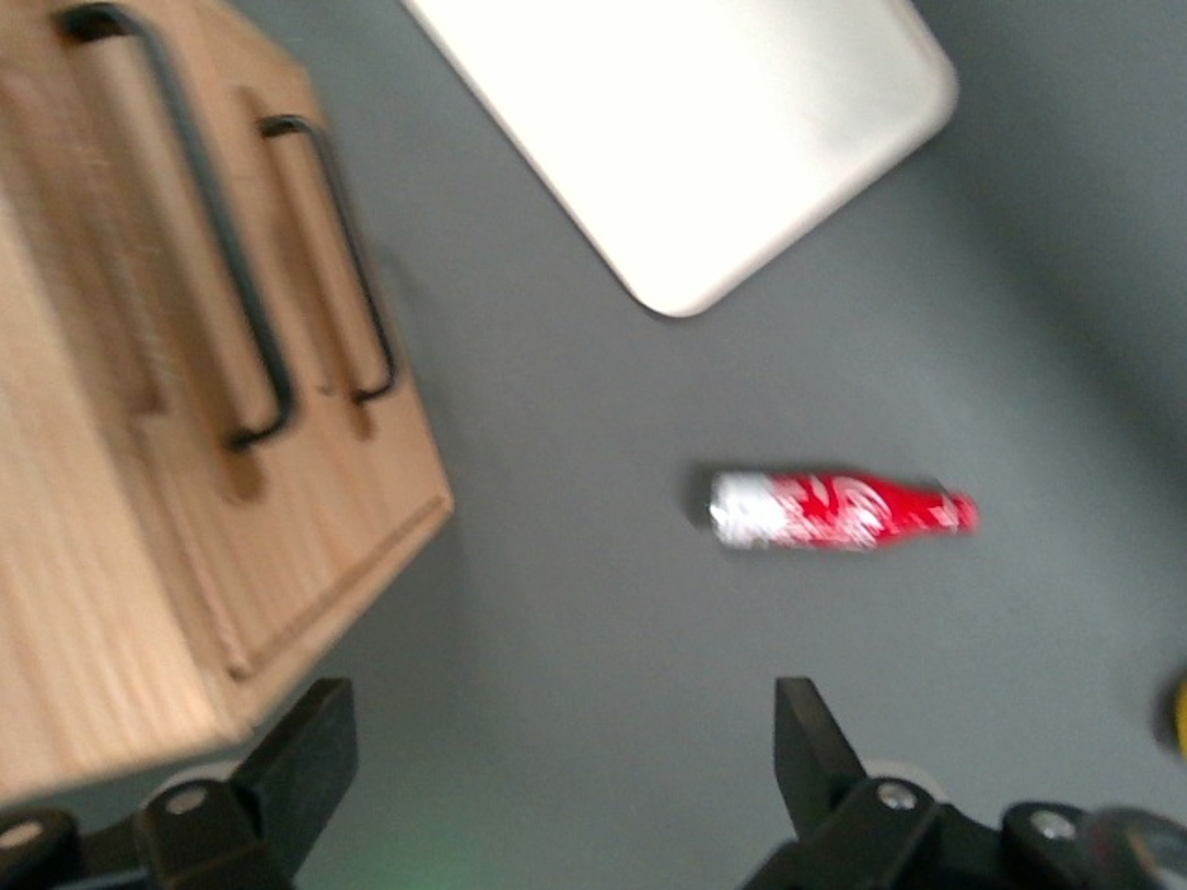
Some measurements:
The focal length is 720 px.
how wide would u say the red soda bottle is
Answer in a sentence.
For the red soda bottle, the width is 5.7 centimeters.
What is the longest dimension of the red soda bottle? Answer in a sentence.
Based on the photo, the length of the red soda bottle is estimated at 20.2 centimeters.
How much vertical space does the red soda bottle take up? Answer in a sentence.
The red soda bottle rises 4.2 centimeters from the table.
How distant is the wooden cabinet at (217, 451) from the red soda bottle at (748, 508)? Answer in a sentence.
distance from the red soda bottle at (748, 508) to the wooden cabinet at (217, 451) is roughly 35.8 centimeters
